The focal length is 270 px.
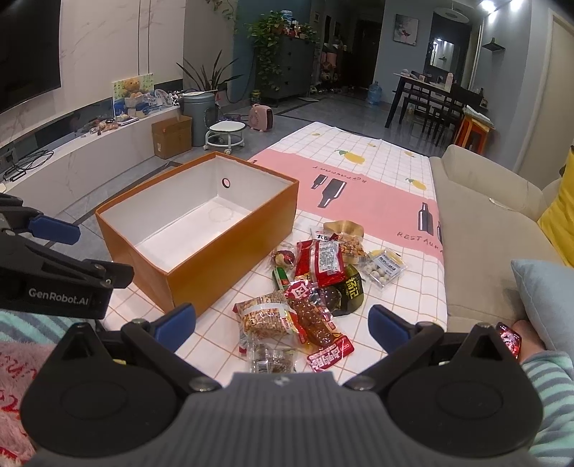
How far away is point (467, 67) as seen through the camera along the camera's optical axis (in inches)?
120.28

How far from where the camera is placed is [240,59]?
8.076 ft

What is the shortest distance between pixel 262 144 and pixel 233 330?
6.036ft

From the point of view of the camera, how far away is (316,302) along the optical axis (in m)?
0.39

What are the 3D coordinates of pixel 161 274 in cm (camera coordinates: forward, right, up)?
(28.6, -13.9, -3.7)

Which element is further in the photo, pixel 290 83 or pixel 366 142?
pixel 290 83

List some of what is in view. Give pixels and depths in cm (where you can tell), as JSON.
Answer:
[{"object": "beige sofa", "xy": [481, 252], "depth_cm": 56.0}, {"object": "checked tablecloth", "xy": [405, 284], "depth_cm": 46.0}, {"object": "phone", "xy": [509, 338]}]

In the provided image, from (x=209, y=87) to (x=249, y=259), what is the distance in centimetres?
218.7

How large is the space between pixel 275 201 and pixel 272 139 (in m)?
1.85

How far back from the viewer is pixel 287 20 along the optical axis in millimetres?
2527

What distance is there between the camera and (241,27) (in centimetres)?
219.7

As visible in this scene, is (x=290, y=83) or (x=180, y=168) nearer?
(x=180, y=168)

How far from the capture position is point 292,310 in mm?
361

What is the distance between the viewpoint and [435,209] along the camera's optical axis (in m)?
0.69

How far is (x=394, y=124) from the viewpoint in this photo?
324.8 cm

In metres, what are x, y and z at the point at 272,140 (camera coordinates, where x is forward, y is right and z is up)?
(2.092, -0.081, 0.829)

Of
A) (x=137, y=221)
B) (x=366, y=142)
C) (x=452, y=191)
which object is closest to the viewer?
(x=137, y=221)

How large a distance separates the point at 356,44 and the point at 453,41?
2.11m
